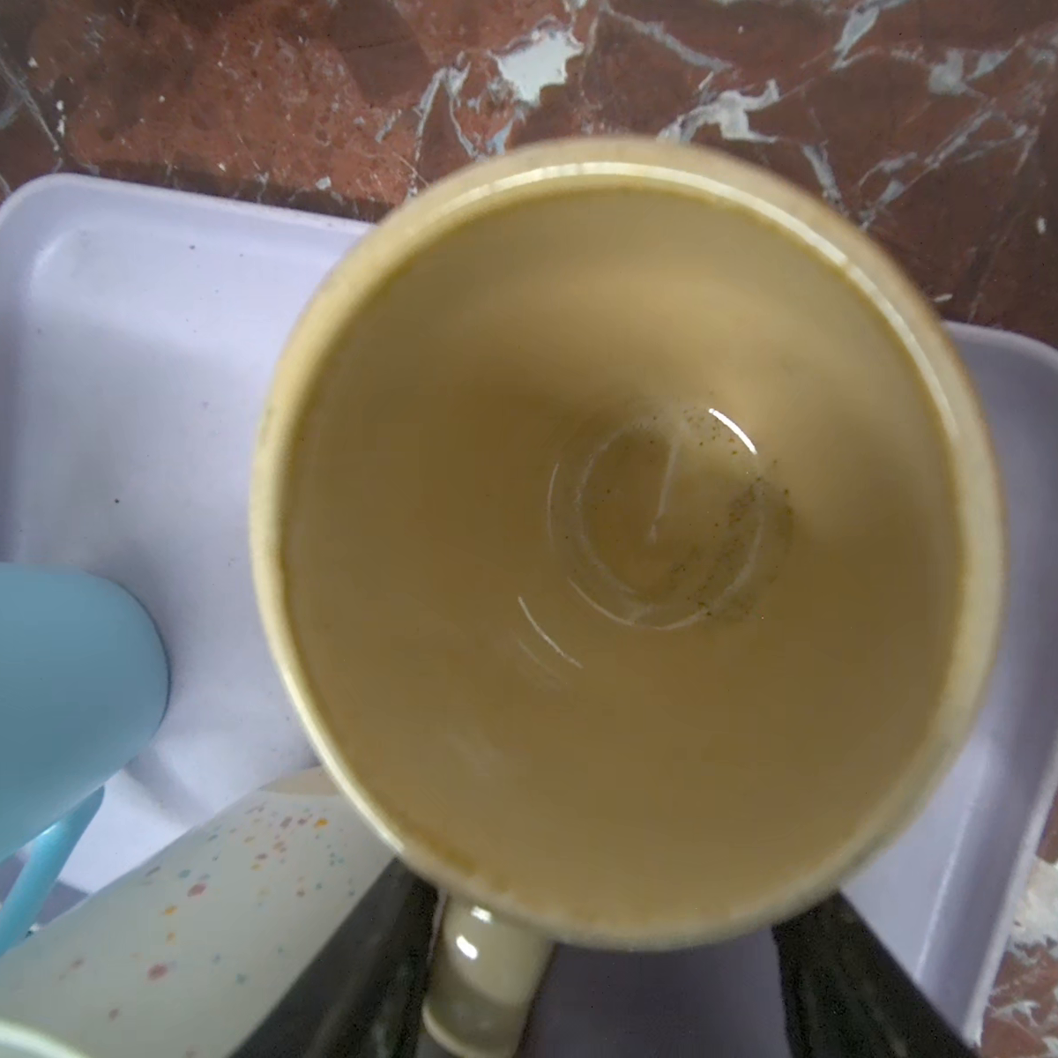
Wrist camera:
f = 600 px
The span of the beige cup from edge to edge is 8.6 cm.
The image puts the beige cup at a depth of 14.4 cm.
